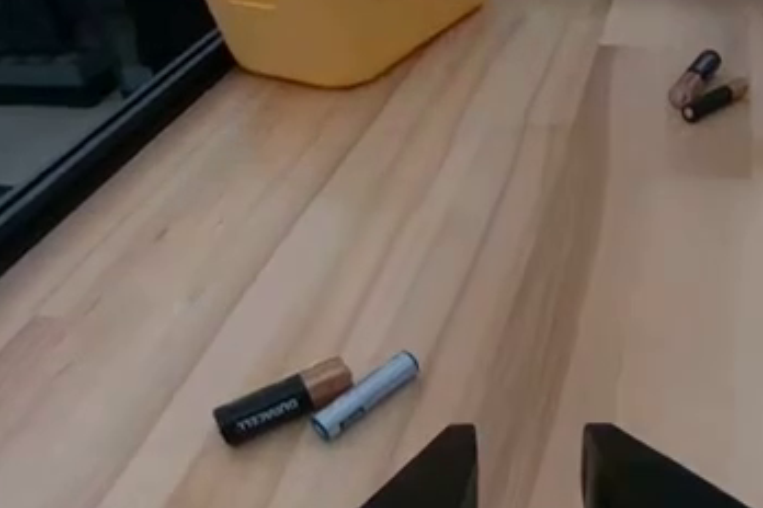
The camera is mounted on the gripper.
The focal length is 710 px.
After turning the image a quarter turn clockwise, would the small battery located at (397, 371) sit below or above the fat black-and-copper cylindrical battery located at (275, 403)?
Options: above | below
below
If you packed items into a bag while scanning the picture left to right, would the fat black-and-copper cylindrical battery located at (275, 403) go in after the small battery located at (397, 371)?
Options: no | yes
no
